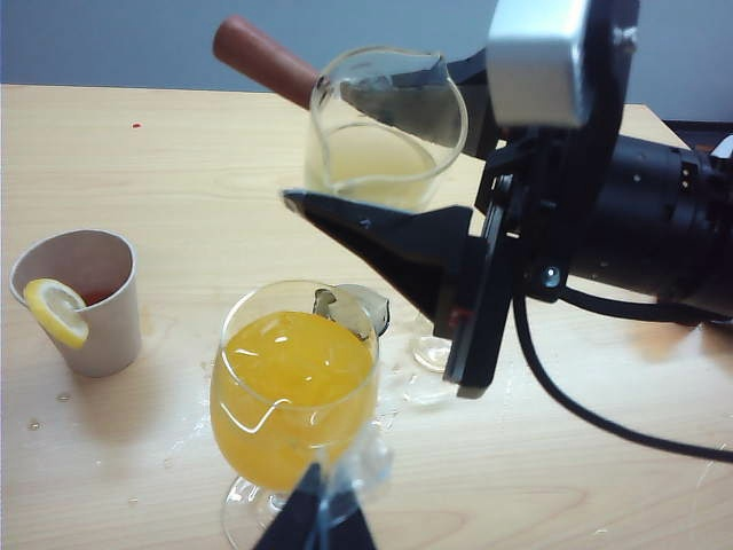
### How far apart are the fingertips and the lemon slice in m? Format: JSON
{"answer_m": 0.281}

